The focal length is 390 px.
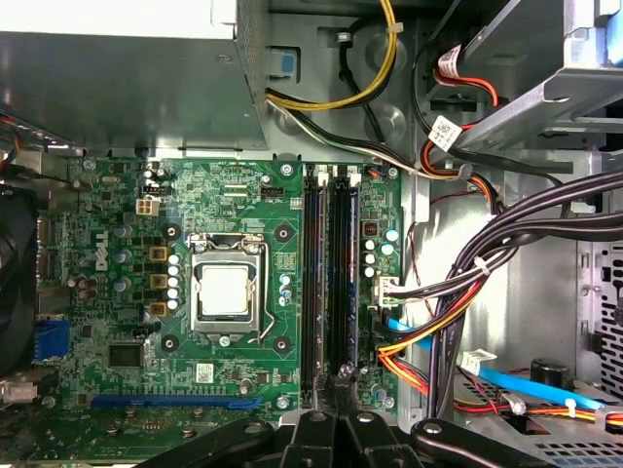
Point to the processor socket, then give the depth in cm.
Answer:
(223,289), 25.5 cm

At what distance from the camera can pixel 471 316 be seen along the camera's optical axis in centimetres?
28.8

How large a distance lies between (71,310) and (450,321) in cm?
24.2

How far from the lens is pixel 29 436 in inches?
8.13

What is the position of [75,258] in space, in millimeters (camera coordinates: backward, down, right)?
(-257, 13, -158)

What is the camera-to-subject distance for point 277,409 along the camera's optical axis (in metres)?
0.26

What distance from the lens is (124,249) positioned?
0.26 m

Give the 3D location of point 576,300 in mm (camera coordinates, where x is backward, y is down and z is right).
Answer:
(-290, 47, 203)

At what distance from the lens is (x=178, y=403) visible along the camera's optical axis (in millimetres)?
248

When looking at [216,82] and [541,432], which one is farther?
[541,432]

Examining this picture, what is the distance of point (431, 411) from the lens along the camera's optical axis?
20.7 cm

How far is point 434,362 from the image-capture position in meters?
0.22

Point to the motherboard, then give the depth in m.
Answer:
(127, 194), 0.258 m

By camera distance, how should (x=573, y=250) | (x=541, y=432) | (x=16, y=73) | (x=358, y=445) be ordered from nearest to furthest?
(x=358, y=445) → (x=16, y=73) → (x=541, y=432) → (x=573, y=250)

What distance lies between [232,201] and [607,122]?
208mm

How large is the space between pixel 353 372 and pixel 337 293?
0.174ft

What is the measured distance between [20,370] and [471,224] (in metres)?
0.29

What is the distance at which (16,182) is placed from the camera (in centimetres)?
21.5

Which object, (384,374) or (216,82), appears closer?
(216,82)
